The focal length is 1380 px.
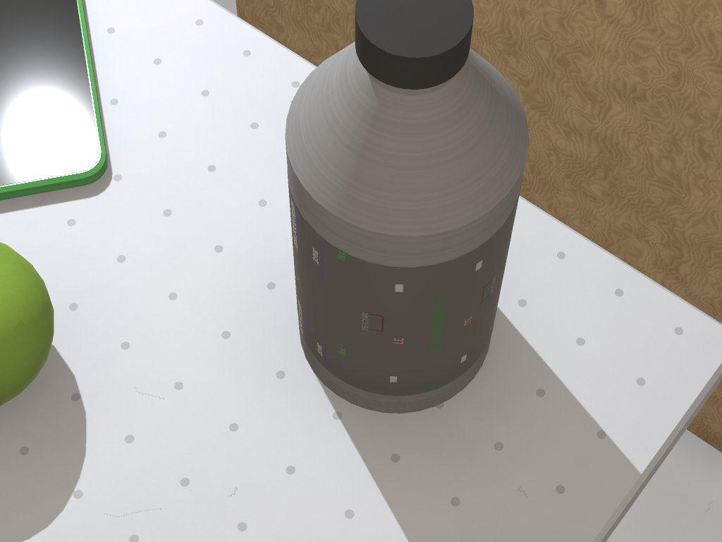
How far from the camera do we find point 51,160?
52.3 centimetres

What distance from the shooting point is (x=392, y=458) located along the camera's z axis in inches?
18.66

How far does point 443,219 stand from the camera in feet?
1.23

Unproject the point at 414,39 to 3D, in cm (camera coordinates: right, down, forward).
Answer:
(1.3, -5.8, 34.3)

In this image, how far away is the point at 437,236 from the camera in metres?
0.38

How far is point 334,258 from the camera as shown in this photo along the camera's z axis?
1.315 ft

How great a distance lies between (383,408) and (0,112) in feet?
0.63

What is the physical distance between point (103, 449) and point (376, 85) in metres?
0.18

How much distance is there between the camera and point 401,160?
1.202ft

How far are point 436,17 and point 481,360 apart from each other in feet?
0.56

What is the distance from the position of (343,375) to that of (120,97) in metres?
0.16

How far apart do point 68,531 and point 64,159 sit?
145mm

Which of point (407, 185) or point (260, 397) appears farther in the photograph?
point (260, 397)

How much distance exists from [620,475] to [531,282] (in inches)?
3.12

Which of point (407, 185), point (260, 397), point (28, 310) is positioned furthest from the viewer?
point (260, 397)

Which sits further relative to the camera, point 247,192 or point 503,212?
point 247,192

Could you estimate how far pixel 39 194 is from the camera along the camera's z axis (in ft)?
1.73

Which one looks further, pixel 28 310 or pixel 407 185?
pixel 28 310

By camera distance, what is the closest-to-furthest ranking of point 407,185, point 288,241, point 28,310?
point 407,185
point 28,310
point 288,241

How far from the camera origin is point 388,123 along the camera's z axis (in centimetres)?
36.2

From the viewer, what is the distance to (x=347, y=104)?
368 millimetres

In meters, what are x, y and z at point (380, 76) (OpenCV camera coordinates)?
(0.005, -0.049, 0.351)

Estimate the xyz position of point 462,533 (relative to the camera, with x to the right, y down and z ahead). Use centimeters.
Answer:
(3.4, 8.8, 46.1)
